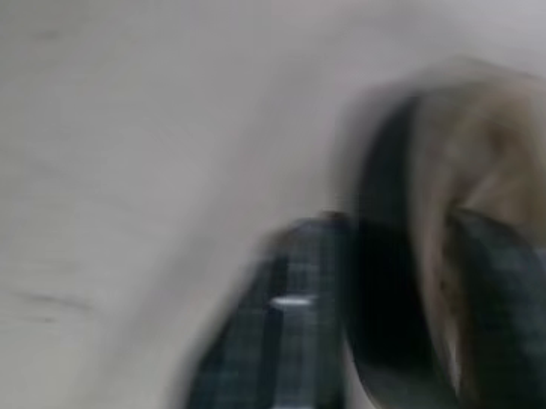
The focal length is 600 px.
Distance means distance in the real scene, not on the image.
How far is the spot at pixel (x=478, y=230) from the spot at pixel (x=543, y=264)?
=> About 1.0 cm
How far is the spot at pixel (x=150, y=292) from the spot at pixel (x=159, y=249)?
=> About 0.8 cm
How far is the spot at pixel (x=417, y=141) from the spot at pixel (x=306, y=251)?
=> About 3.6 cm
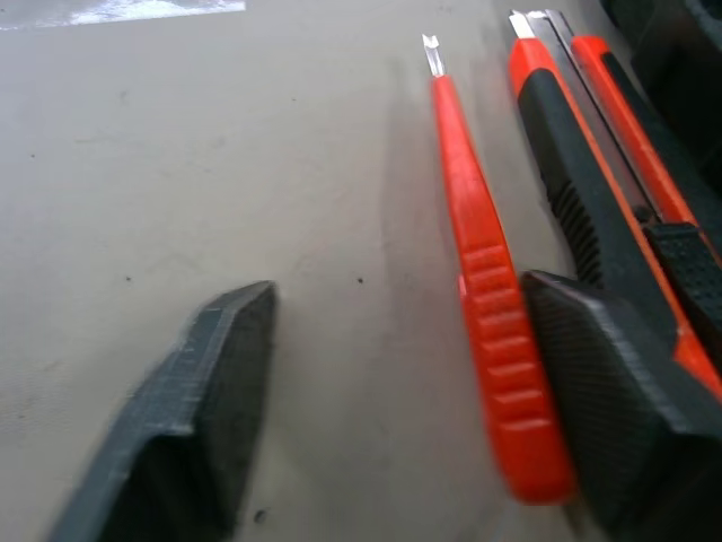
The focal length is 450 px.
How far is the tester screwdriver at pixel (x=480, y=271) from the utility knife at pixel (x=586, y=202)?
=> About 3.0 cm
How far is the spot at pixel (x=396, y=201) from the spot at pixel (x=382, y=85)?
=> About 4.5 cm
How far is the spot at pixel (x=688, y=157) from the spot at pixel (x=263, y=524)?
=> About 13.0 cm
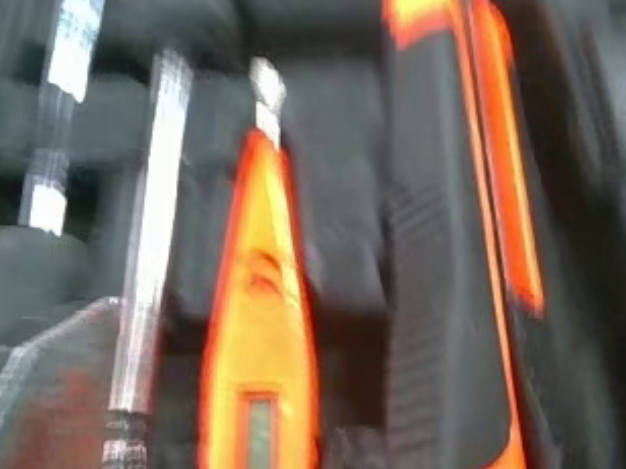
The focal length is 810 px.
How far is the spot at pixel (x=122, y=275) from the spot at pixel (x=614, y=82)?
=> About 9.5 cm
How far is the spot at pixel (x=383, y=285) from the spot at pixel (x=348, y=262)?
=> About 0.7 cm
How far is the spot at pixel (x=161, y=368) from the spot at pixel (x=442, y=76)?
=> About 7.0 cm
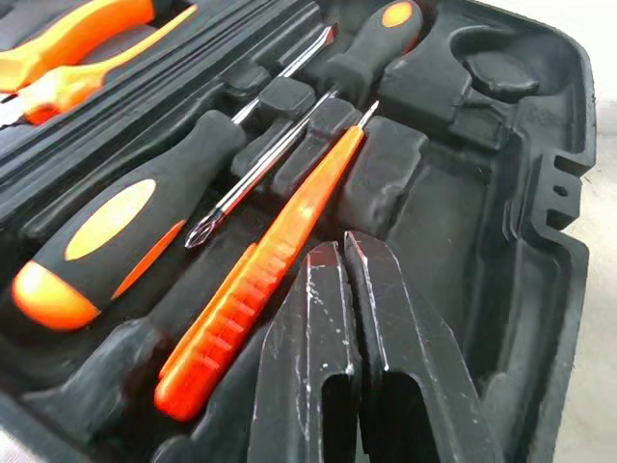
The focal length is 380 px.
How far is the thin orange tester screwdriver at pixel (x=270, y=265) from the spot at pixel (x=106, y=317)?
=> About 4.8 cm
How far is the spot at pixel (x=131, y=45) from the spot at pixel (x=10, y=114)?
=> About 6.1 cm
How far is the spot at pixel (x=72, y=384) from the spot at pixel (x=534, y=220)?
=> About 12.7 cm
